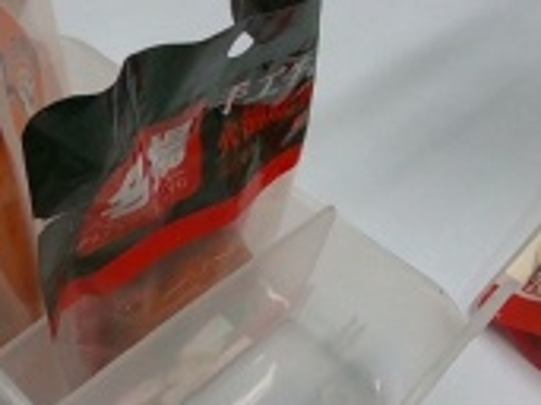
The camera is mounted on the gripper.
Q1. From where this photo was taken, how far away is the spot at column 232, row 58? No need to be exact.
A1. Its depth is about 6 inches.

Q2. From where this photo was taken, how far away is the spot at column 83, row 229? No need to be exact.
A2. Its depth is about 6 inches.

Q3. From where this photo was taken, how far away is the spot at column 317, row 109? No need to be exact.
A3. Its depth is about 16 inches.

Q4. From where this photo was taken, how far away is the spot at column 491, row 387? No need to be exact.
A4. Its depth is about 11 inches.

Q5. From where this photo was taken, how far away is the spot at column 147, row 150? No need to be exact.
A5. Its depth is about 6 inches.

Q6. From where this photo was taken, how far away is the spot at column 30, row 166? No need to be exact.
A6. Its depth is about 5 inches.

